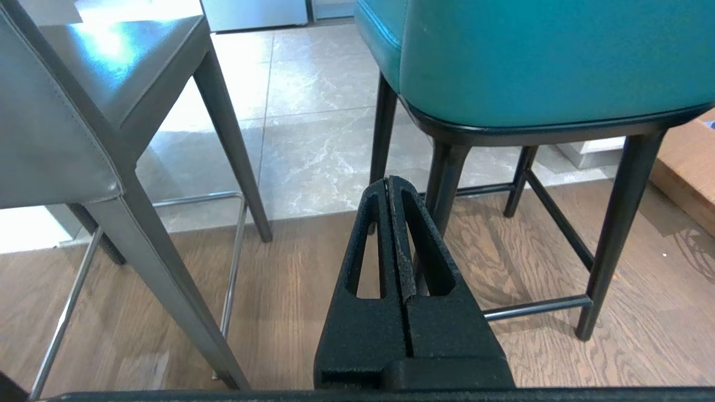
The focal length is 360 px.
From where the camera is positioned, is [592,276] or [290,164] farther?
[290,164]

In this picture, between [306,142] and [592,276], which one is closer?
[592,276]

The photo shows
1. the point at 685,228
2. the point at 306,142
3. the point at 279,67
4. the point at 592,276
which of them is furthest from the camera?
the point at 279,67

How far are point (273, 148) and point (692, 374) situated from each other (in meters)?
1.254

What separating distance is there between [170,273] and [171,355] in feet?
1.522

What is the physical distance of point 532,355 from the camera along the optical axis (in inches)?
28.72

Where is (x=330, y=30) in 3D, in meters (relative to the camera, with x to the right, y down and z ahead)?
(-0.169, -1.048, 2.200)

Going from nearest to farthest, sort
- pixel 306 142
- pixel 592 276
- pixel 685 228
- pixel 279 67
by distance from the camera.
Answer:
1. pixel 592 276
2. pixel 685 228
3. pixel 306 142
4. pixel 279 67

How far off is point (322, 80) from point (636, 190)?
4.696ft

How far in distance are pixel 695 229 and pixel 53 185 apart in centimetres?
132.9

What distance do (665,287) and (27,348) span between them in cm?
144.3

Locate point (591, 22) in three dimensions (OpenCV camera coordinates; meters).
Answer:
(0.179, -0.137, 0.273)

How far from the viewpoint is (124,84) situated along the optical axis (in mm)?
399

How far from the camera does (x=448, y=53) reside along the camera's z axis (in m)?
0.310

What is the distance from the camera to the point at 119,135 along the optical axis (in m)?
0.332

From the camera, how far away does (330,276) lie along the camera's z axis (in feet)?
2.948

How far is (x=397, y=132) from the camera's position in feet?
4.440

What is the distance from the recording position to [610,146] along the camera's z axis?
1.036 m

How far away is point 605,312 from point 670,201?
0.489 metres

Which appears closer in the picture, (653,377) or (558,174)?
(653,377)

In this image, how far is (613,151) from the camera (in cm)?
113.8

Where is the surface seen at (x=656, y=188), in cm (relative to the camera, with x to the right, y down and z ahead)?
(89.3, -3.9, 106.8)

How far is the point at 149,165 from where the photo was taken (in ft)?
4.118
